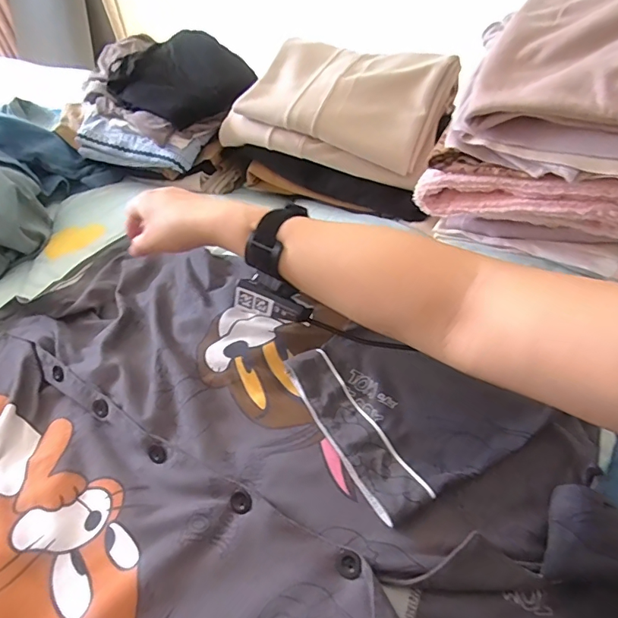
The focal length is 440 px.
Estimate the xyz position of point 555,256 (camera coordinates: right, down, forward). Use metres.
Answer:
(0.275, -0.058, 0.495)

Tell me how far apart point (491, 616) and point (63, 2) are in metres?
2.324

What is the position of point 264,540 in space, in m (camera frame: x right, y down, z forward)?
(-0.033, 0.171, 0.326)

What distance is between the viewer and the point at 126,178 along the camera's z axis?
0.748 meters

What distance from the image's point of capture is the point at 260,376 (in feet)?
1.401

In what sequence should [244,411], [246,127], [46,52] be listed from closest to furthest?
[244,411] → [246,127] → [46,52]

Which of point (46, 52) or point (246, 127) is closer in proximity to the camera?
point (246, 127)

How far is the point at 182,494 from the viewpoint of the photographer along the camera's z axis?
35.3 centimetres

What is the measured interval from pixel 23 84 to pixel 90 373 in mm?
1135

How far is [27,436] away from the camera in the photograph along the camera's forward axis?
413 mm

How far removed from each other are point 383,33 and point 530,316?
62.17 inches

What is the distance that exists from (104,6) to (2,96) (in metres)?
0.866

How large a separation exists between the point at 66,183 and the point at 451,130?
2.094 feet

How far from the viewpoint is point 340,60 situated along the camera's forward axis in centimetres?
65.0

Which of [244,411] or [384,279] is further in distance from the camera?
[244,411]

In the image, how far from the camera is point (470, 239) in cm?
54.5

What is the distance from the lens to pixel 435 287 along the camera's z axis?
0.297 metres

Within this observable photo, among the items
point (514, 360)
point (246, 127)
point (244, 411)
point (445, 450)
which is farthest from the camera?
point (246, 127)

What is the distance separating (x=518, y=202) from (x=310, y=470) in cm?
33.7

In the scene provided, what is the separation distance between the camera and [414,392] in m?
0.402

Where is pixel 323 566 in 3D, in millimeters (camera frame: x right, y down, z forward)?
(10, 180, 310)

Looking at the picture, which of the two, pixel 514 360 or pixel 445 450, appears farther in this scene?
pixel 445 450

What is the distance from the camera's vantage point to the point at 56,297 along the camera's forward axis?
517 millimetres
